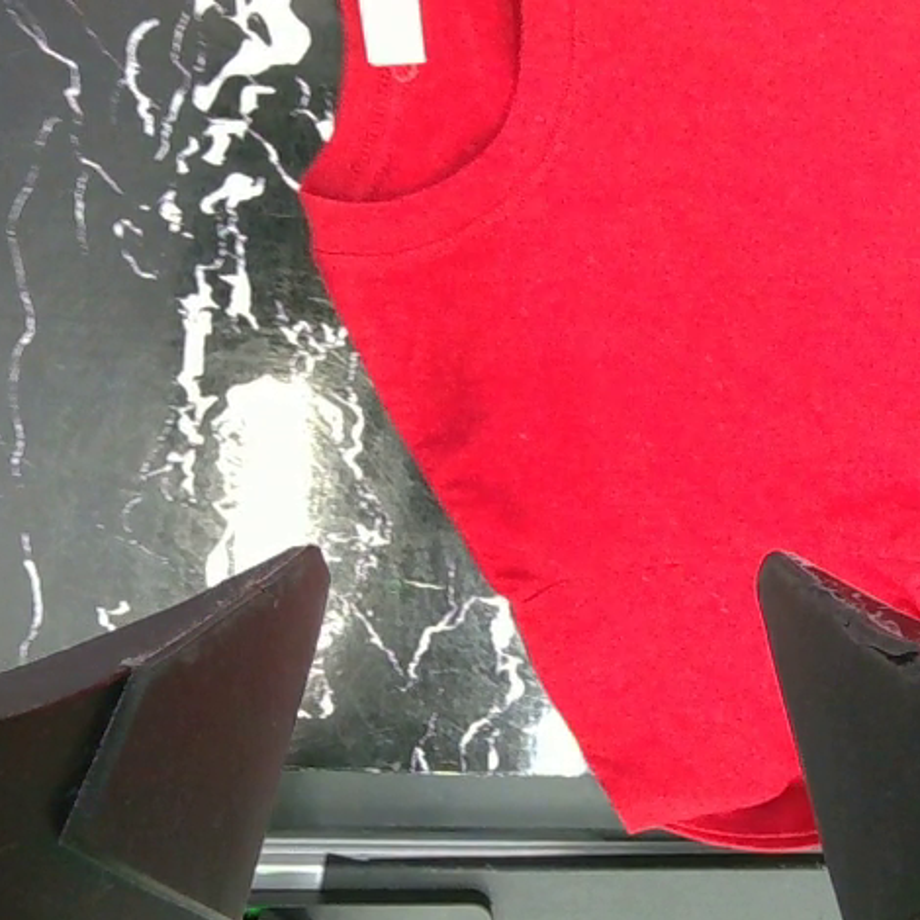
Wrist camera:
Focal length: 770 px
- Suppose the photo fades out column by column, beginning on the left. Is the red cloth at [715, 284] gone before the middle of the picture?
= no
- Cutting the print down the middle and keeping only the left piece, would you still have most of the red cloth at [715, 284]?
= no
